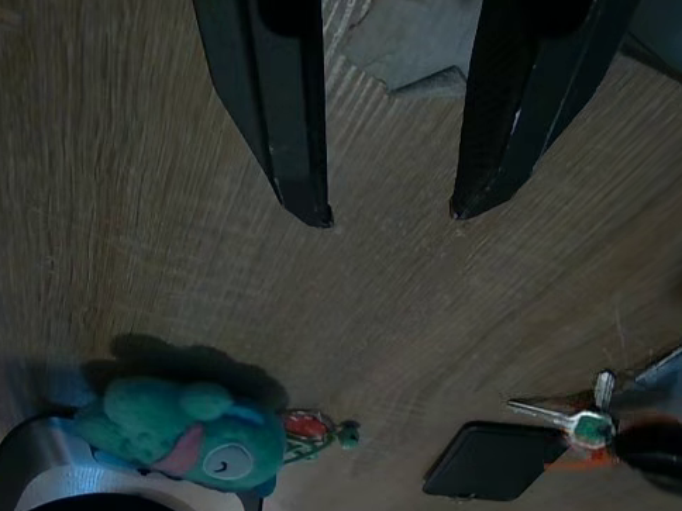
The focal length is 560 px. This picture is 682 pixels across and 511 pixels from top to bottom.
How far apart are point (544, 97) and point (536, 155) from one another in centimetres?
1.1

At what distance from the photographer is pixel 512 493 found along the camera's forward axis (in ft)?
1.214

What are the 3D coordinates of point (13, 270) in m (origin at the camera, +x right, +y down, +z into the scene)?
(-0.118, 0.006, 0.203)

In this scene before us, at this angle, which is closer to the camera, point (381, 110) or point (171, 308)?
point (381, 110)

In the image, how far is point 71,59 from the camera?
14.2cm

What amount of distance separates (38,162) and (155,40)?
56mm

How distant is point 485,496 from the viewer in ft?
1.221

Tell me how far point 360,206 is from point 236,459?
0.131 metres

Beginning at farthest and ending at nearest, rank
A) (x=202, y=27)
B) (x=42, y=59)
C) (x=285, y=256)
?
(x=285, y=256), (x=42, y=59), (x=202, y=27)

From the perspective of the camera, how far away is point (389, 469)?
0.352 m

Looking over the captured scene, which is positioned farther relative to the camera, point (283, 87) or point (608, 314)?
point (608, 314)

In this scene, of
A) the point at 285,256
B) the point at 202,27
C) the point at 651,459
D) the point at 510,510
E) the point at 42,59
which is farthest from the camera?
the point at 510,510

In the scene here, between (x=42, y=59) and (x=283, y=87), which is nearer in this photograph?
(x=283, y=87)

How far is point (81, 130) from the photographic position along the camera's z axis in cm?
15.7

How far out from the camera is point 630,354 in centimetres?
24.2

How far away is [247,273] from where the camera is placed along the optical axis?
203 millimetres

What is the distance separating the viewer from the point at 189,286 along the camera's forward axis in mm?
209

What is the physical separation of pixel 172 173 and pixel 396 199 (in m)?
0.067

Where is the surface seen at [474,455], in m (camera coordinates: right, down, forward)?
(0.076, 0.115, 0.320)

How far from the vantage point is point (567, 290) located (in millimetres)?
209

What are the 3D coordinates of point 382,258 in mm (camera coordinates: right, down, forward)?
(14, 1, 196)

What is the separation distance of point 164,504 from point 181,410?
0.053 m

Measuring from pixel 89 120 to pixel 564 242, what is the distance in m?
0.149
